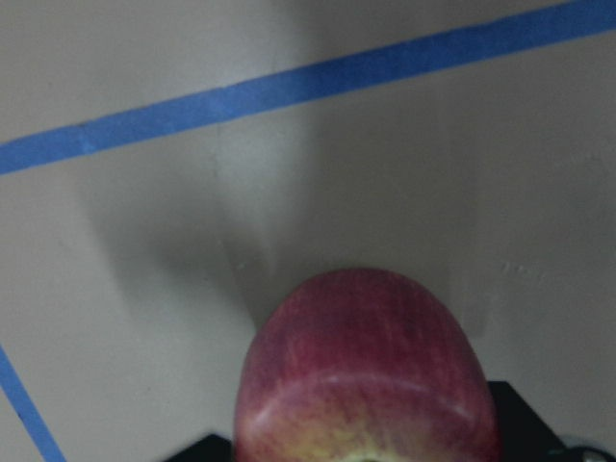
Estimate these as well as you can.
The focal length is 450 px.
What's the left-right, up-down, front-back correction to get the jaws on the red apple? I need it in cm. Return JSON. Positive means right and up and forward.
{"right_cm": 0.1, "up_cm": 2.7, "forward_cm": -4.5}
